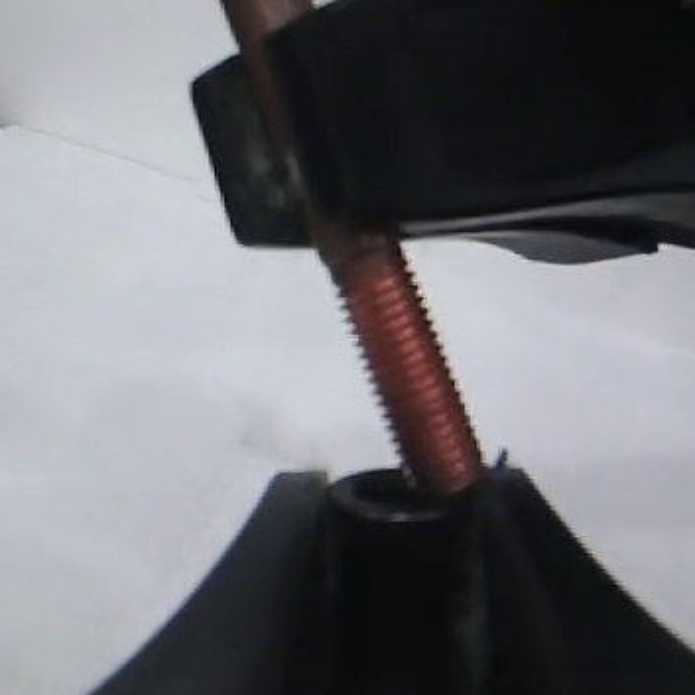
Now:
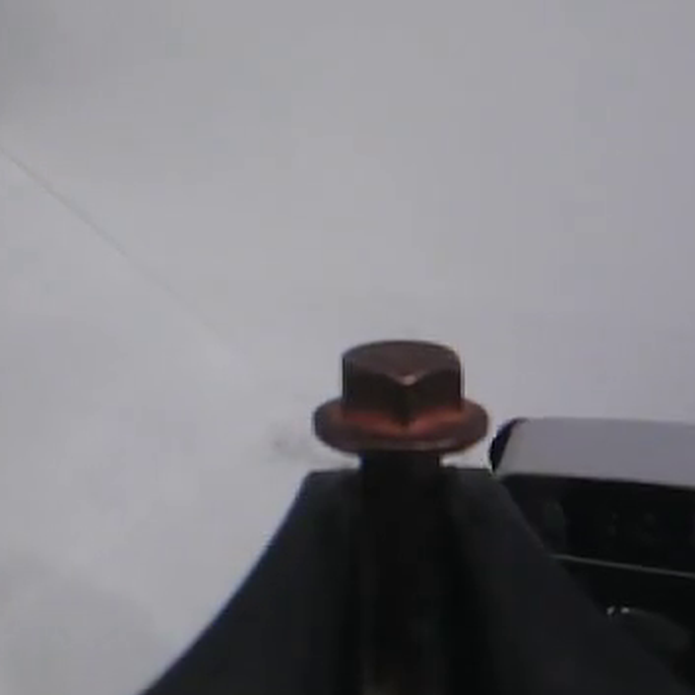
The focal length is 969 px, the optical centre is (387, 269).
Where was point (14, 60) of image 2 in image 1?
[18, 42]
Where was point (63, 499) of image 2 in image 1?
[222, 423]
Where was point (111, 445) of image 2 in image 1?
[251, 362]
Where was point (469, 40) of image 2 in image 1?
out of view
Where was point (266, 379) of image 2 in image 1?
hidden
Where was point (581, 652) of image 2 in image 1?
on the gripper
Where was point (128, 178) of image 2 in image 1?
[168, 109]
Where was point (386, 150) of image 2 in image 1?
out of view
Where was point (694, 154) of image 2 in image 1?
out of view
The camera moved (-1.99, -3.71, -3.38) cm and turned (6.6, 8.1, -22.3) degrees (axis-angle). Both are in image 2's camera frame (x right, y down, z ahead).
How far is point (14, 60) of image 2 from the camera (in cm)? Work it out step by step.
In image 1: (18, 42)
Lens distortion: small
With the camera's turn undone = (18, 42) rotated by (-6.6, -8.1, 22.3) degrees = (-33, -7)
Disparity in y = -7 - 60 = -67 px
Pixels from centre = -7 - 269 = -276 px
Depth = (focal length * move down - pixels from centre * move ahead) / disparity = (969 * (-3.71) - (-276) * (-3.38)) / (-67) = (-3594.99 - 932.88) / (-67) = -4527.87 / (-67) = 67.6 cm
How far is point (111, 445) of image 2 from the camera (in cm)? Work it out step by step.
In image 1: (251, 362)
Lens distortion: small
With the camera's turn undone = (251, 362) rotated by (-6.6, -8.1, 22.3) degrees = (59, 390)
Disparity in y = 390 - 445 = -55 px
Pixels from centre = 390 - 269 = 121 px
Depth = (focal length * move down - pixels from centre * move ahead) / disparity = (969 * (-3.71) - 121 * (-3.38)) / (-55) = (-3594.99 - (-408.98)) / (-55) = -3186.01 / (-55) = 57.9 cm
